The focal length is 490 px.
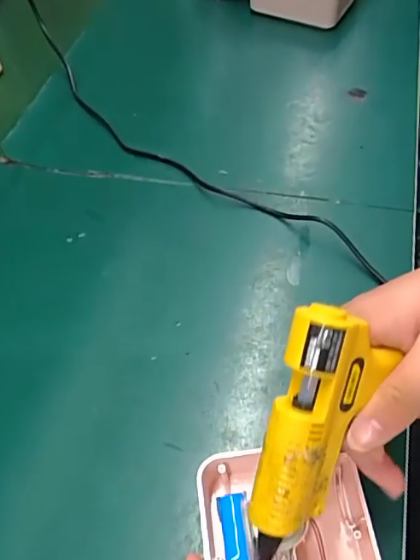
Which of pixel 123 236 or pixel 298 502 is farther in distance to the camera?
pixel 123 236

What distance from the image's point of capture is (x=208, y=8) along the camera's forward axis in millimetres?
768

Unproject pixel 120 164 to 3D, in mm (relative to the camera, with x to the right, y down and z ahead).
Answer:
(-88, -112, 544)

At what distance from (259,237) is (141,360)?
162 mm

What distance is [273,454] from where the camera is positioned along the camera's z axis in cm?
22.0

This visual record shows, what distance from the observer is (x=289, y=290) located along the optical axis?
428mm

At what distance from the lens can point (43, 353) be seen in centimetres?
40.3

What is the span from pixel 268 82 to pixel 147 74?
0.547ft

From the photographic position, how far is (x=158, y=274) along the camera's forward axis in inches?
17.70

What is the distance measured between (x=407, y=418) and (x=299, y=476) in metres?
0.06

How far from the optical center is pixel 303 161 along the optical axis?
1.749ft

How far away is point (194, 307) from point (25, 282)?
0.517 ft

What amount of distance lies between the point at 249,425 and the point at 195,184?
0.27 meters

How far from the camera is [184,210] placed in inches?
19.67

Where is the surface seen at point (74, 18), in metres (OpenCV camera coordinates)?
(-0.216, -0.419, 0.924)

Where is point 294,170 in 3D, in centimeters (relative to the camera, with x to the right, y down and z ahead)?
(9.1, -10.7, 52.3)

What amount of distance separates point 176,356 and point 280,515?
0.19 meters

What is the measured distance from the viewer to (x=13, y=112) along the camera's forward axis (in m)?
0.73

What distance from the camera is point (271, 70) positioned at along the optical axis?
2.292 ft
